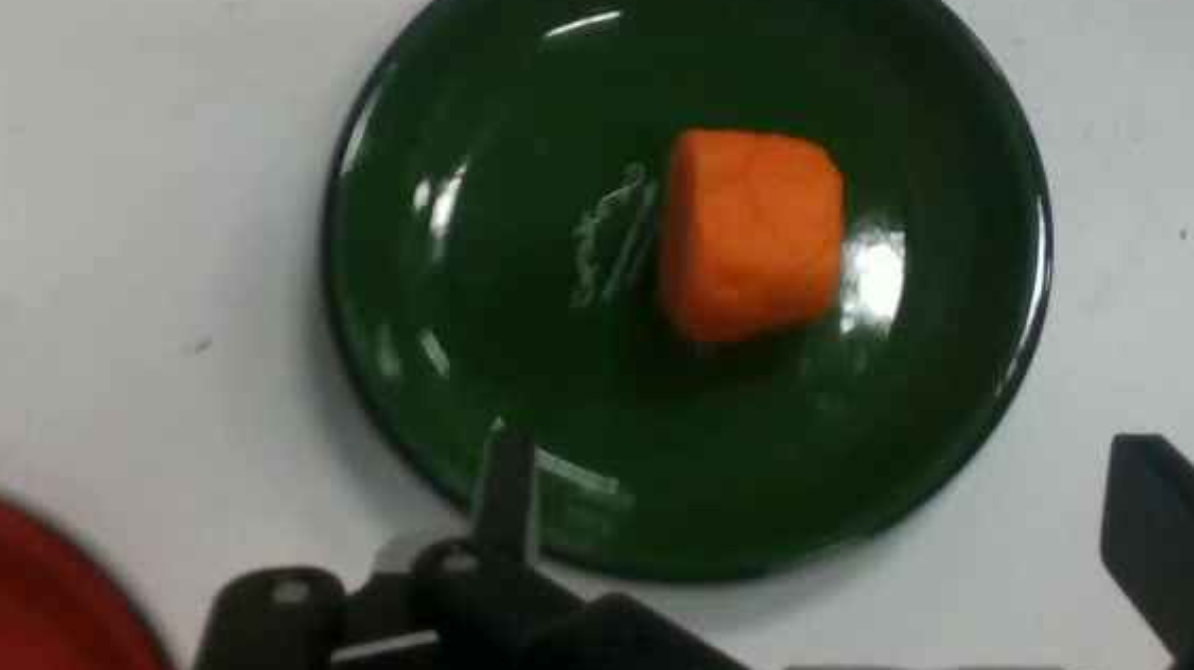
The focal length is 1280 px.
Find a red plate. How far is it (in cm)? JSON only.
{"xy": [18, 620], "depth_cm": 36.8}
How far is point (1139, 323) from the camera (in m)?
0.404
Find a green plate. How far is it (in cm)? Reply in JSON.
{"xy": [476, 240], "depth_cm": 41.6}
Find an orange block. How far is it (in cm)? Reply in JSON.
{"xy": [753, 232], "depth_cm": 36.0}
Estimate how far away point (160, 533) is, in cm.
38.7
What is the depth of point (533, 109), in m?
0.431
